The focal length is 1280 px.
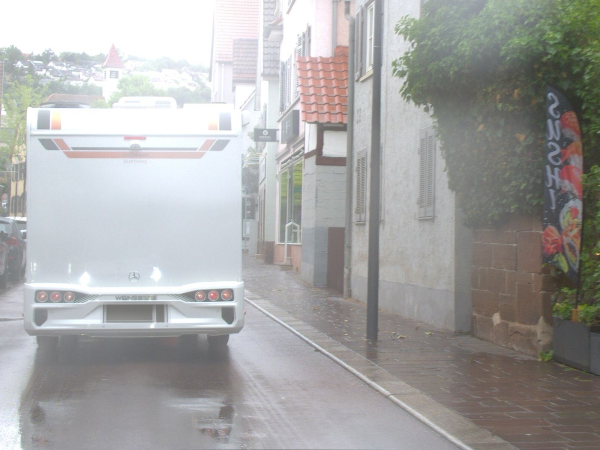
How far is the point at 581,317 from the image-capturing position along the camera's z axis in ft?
41.7

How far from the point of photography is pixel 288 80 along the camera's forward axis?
4421cm

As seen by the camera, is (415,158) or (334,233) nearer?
(415,158)

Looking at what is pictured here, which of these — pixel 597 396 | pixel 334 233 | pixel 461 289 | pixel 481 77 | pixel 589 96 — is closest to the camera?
pixel 597 396

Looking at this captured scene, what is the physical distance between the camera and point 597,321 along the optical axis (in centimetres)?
1222

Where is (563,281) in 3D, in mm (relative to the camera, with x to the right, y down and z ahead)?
(2631, 560, 12907)

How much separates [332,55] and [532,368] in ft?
59.9

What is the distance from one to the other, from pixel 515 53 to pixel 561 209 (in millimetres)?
1573

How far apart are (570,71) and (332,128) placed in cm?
1559

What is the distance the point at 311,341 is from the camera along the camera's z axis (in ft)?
51.8

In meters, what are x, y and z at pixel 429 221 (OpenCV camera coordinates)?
(1.81, -0.06, 17.99)

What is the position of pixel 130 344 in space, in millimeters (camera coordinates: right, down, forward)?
(-1686, 1180, 12744)

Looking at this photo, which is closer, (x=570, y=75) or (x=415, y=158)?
(x=570, y=75)

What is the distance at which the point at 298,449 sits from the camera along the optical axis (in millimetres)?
8644

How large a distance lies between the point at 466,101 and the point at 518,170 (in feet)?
4.32

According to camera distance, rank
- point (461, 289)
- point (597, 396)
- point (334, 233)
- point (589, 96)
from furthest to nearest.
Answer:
point (334, 233) > point (461, 289) > point (589, 96) > point (597, 396)

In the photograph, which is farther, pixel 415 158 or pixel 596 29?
pixel 415 158

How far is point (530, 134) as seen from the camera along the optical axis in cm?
1318

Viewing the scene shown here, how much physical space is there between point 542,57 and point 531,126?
925 millimetres

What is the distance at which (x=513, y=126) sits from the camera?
1323cm

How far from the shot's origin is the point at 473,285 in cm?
1609

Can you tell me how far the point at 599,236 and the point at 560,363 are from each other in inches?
52.4

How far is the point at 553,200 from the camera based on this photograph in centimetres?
1304
